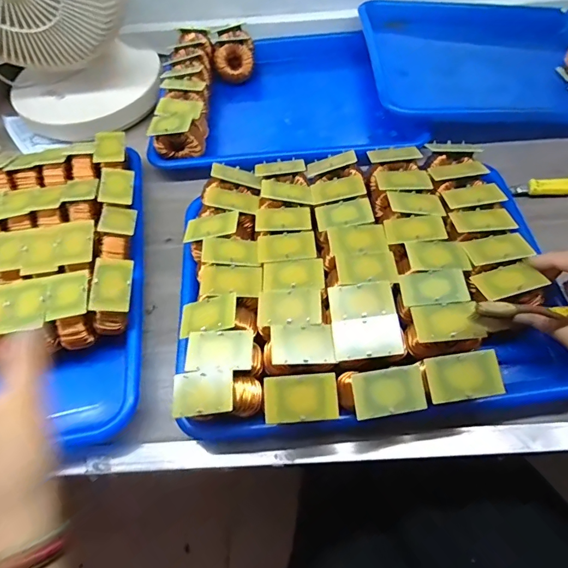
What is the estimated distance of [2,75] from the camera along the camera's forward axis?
53.8 centimetres

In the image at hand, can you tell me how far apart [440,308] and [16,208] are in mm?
398

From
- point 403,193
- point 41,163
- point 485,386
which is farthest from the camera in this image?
point 41,163

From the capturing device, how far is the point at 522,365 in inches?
13.72

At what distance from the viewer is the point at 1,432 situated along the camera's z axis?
0.24 m

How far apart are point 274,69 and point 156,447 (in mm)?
502

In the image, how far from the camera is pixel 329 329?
325 millimetres

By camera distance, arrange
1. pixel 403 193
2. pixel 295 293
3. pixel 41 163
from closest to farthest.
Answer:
pixel 295 293
pixel 403 193
pixel 41 163

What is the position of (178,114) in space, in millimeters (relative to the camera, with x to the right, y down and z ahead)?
(-118, -191, 455)

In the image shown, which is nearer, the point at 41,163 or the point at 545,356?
the point at 545,356

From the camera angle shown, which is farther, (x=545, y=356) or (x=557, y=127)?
(x=557, y=127)

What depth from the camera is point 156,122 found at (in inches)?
17.90

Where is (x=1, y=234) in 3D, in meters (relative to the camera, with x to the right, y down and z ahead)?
(-0.266, -0.049, 0.398)

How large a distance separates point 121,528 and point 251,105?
0.86m

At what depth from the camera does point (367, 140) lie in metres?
0.51

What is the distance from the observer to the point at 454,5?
0.55m

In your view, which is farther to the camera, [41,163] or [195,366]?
[41,163]

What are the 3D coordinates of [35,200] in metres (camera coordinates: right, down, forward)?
(-0.243, -0.083, 0.409)

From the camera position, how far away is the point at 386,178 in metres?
0.39

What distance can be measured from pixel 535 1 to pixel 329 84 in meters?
0.35

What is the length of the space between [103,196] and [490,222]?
1.175 ft

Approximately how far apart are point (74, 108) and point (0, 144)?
0.11 m

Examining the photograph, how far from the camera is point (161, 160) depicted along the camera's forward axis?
476 mm
